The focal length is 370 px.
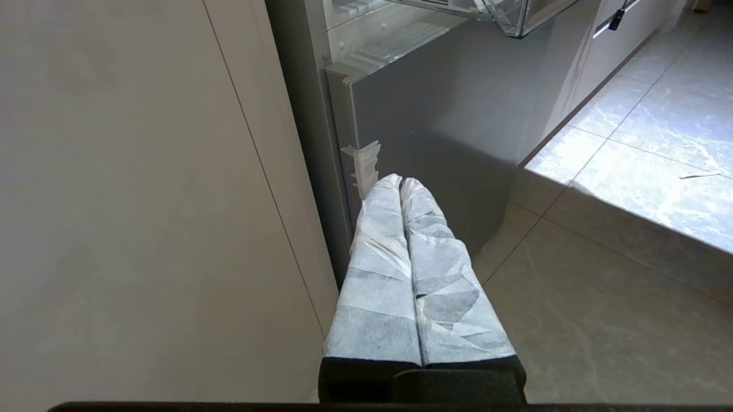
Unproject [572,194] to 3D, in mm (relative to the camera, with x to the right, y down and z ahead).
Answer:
(746, -56, 1342)

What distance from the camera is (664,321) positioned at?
1.015 metres

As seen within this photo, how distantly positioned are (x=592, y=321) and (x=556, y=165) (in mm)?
647

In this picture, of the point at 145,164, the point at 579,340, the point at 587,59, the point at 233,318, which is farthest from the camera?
the point at 587,59

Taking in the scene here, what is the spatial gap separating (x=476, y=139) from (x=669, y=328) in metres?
0.789

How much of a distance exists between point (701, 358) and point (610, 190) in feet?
1.973

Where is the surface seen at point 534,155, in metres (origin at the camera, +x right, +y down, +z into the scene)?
(0.671, -0.218, 1.492)

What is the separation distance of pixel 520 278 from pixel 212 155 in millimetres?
976

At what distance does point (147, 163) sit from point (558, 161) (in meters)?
1.445

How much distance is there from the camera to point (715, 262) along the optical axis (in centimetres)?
112.2

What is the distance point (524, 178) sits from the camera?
1.410m

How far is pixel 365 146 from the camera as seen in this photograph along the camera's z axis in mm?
524

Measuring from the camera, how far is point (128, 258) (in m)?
0.473

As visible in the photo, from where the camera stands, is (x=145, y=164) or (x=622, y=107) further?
(x=622, y=107)

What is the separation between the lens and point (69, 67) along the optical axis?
34.6cm

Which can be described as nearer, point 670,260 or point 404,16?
point 404,16

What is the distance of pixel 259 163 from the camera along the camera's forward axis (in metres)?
0.515

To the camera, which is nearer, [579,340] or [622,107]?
[579,340]

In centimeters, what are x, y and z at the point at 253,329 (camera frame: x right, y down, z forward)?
(-22.4, 23.7, 73.5)

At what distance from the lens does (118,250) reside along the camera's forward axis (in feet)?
1.498

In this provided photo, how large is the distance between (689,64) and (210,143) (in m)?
2.372

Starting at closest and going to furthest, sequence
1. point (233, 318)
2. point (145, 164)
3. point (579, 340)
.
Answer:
1. point (145, 164)
2. point (233, 318)
3. point (579, 340)

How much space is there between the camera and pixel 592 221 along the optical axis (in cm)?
126.0
